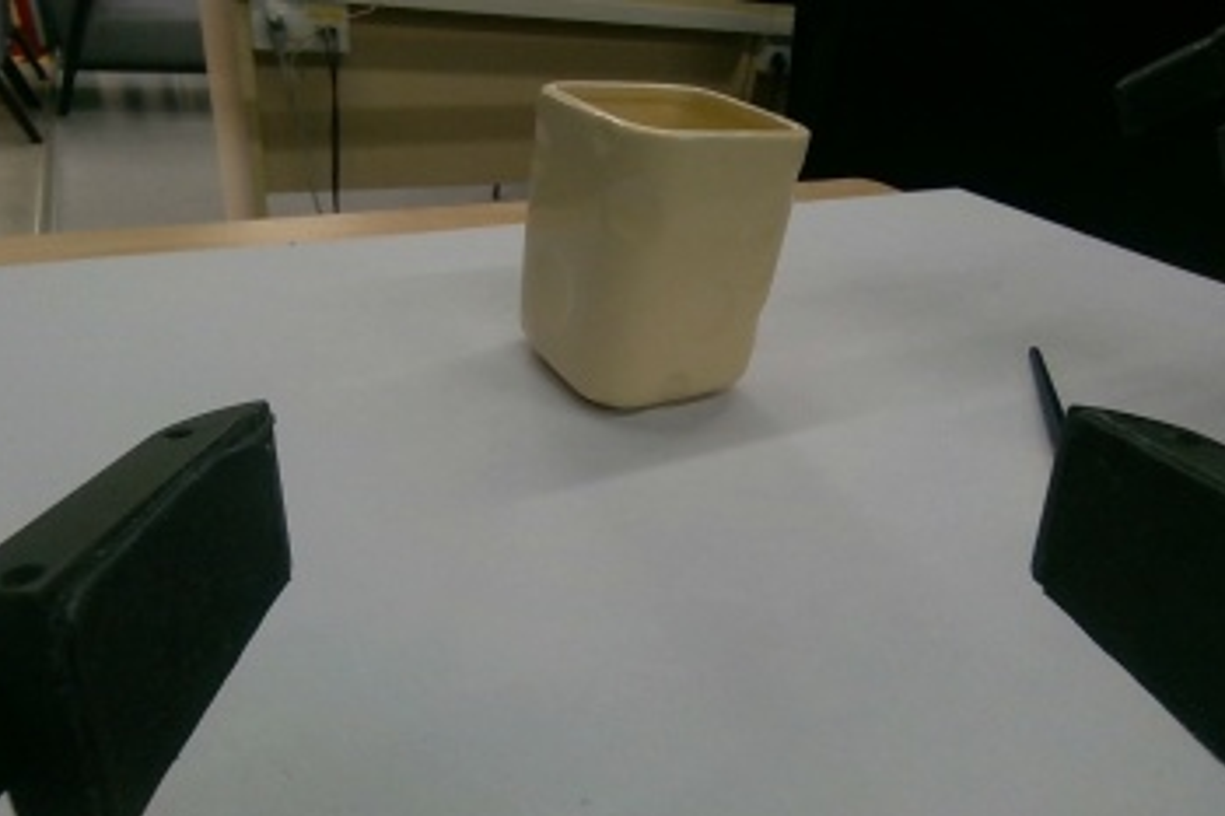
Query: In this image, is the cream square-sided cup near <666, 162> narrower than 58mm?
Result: no
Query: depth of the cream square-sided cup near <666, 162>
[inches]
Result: 9.8
